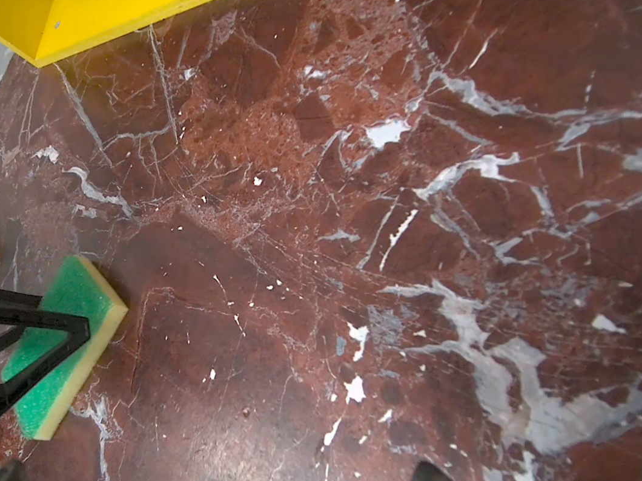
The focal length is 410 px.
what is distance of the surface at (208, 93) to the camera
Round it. About 12 inches.
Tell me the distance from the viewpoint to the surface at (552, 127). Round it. About 8 inches.
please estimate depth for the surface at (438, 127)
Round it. About 9 inches.
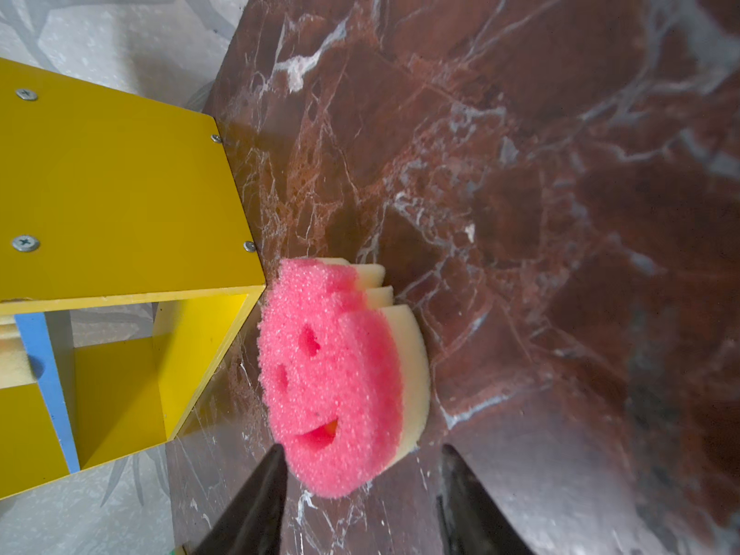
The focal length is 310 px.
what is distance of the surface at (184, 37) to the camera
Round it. About 12 inches.
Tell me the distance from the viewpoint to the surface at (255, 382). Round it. About 11 inches.
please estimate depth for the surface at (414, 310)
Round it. About 6 inches.
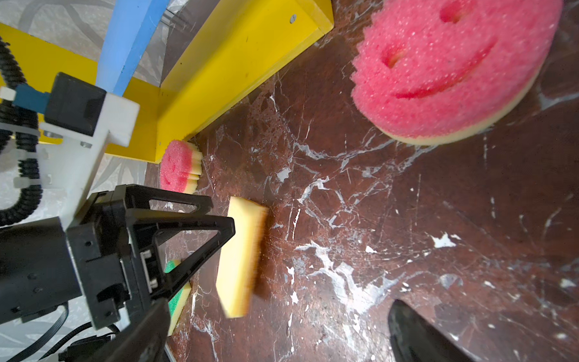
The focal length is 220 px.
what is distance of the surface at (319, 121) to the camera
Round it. About 9 inches.
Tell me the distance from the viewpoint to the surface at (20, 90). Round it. About 5 inches.
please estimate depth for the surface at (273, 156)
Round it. About 11 inches.
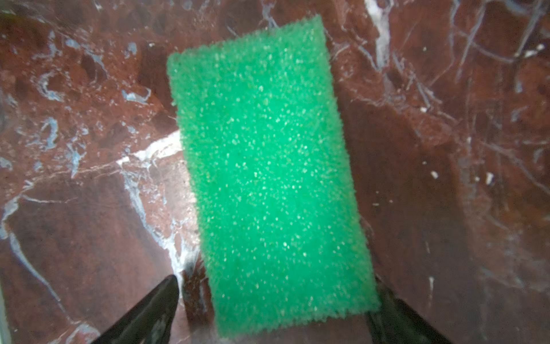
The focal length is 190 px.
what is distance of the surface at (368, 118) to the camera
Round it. About 4 inches.
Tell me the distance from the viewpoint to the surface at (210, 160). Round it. About 4 inches.
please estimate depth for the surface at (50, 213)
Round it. About 4 inches.
